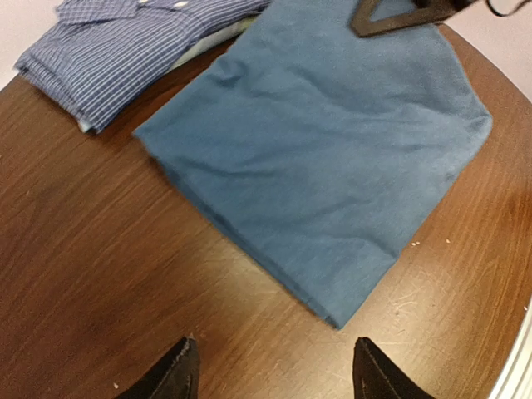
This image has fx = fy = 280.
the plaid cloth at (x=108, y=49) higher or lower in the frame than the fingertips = higher
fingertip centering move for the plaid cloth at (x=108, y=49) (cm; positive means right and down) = [-16.3, -14.1]
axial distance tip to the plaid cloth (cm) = 18.9
